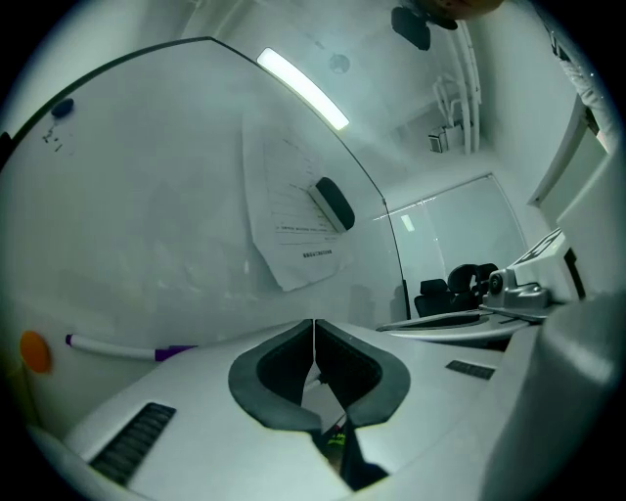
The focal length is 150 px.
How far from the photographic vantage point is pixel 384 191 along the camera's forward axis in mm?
2360

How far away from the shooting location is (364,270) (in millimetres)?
371

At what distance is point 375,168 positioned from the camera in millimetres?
2504

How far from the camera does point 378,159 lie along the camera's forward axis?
2.472 meters

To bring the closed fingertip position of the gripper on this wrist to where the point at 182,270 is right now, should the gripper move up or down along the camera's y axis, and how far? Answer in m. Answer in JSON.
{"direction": "up", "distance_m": 0.035}

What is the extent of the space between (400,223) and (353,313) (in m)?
2.304

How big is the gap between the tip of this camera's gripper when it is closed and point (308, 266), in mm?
110

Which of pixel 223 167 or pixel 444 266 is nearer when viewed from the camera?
pixel 223 167

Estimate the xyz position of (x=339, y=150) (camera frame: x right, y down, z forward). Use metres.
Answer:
(0.108, -0.398, 0.526)

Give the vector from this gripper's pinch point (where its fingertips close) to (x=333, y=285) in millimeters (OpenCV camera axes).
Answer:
(27, 10, 142)

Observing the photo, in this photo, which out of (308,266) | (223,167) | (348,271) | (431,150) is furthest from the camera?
(431,150)

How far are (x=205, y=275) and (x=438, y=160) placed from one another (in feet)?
9.998

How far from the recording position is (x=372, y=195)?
2.338 feet

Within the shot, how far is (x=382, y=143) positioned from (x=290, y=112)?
3.058 m

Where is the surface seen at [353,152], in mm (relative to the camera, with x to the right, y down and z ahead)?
(809, -1937, 2593)

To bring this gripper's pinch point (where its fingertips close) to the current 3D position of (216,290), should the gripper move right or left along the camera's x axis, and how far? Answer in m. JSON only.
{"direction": "left", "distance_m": 0.097}

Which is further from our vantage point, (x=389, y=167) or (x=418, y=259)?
(x=389, y=167)

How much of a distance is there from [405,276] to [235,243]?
2.301 metres

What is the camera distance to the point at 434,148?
1751 mm

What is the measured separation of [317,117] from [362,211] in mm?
412

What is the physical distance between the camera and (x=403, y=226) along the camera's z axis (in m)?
2.072

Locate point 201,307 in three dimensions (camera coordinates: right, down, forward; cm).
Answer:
(-9.7, 5.1, 10.5)

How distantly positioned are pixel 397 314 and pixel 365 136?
295.3cm

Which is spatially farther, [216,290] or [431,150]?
[431,150]

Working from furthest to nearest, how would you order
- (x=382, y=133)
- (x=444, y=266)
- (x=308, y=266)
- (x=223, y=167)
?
1. (x=382, y=133)
2. (x=444, y=266)
3. (x=308, y=266)
4. (x=223, y=167)

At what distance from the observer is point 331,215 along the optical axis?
11.22 inches

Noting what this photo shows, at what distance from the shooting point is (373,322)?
0.342 meters
